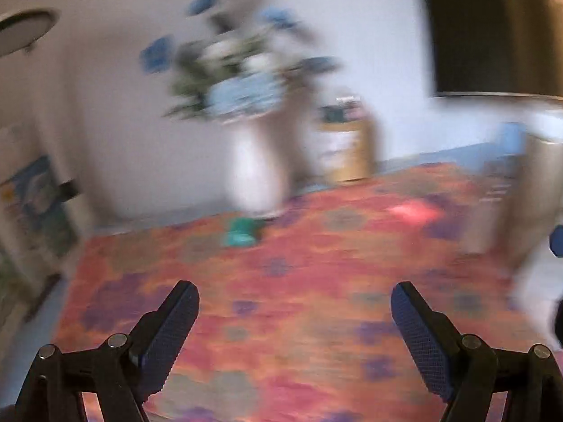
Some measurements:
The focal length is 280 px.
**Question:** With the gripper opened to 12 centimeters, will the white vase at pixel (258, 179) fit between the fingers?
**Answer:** Yes

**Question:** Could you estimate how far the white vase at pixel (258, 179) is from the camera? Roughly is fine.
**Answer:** Approx. 40 centimeters

